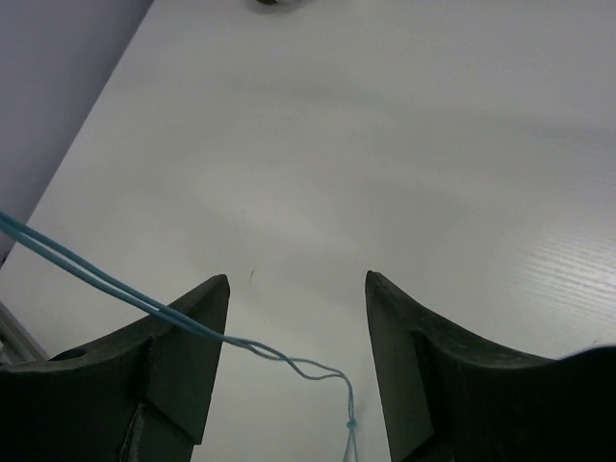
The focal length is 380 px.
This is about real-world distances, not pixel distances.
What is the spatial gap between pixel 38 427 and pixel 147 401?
0.03 metres

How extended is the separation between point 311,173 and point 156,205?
7.70 inches

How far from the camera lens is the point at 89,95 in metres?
0.63

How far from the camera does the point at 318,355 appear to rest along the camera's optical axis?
0.927 feet

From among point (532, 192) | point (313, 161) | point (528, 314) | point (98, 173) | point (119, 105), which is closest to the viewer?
point (528, 314)

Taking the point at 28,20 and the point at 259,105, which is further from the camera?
the point at 28,20

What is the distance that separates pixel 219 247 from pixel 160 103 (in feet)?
0.83

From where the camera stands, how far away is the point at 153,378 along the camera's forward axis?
7.9cm

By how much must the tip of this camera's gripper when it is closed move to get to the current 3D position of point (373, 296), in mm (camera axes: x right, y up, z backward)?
(27, -3, 17)

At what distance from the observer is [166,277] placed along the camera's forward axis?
0.38 meters

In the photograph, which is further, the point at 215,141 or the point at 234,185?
the point at 215,141

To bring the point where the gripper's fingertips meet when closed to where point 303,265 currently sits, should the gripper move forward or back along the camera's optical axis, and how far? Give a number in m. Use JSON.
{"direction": "forward", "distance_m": 0.165}

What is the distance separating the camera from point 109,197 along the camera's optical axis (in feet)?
1.56

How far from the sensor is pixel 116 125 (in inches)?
20.73

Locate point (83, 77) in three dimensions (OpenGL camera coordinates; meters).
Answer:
(-0.373, 0.258, -0.619)

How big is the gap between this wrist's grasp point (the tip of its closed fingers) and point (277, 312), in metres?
0.17

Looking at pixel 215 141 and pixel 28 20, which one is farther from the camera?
pixel 28 20

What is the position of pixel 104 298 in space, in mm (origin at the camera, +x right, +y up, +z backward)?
(-227, -72, -416)

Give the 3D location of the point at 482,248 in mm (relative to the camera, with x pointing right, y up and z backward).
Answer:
(116, -10, -254)

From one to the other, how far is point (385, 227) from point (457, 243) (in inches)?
2.14

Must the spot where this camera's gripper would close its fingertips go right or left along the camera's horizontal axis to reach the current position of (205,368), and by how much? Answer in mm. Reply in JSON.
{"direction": "left", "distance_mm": 27}

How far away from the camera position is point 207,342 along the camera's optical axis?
0.388ft

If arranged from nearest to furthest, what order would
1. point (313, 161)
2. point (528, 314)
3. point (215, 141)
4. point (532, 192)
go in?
1. point (528, 314)
2. point (532, 192)
3. point (313, 161)
4. point (215, 141)

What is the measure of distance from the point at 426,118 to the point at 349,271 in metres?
0.14

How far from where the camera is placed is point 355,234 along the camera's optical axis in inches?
11.89

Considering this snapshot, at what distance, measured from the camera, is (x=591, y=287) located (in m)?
0.22

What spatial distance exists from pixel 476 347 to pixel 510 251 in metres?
0.20
